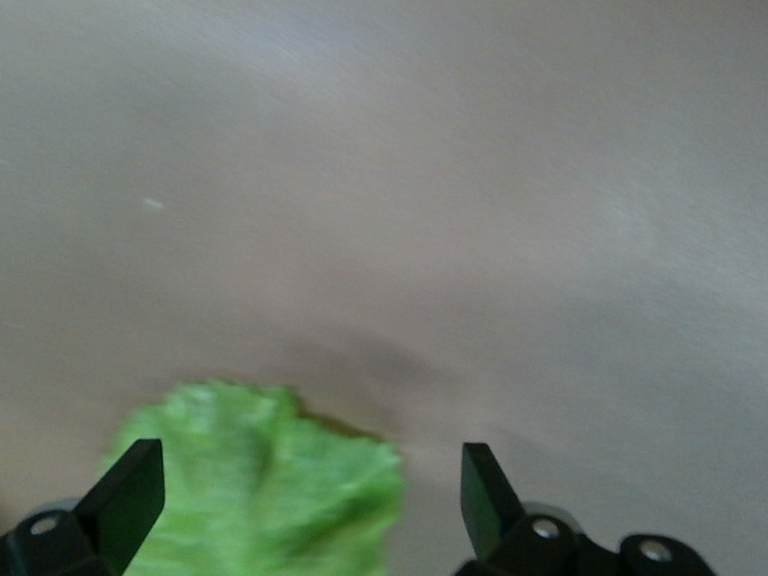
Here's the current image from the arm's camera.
Sideways and up-down adjustment to point the claw at the green lettuce leaf at <278, 497>?
[A] left: 2 cm, then up: 3 cm [B] left: 2 cm, then down: 3 cm
B
Give me the depth of the green lettuce leaf at <278, 497>.
[A] 14 cm [B] 19 cm
B
